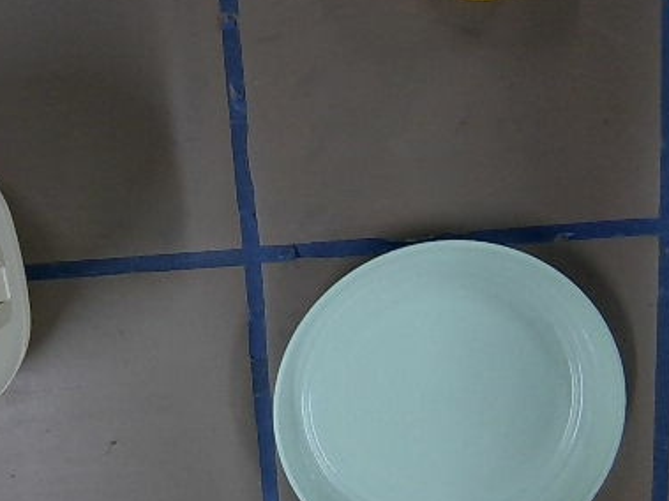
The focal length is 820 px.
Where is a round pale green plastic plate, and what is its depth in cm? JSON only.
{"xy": [452, 394], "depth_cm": 48.4}
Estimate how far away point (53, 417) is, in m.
0.500
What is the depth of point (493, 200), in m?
0.467
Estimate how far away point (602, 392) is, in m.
0.472
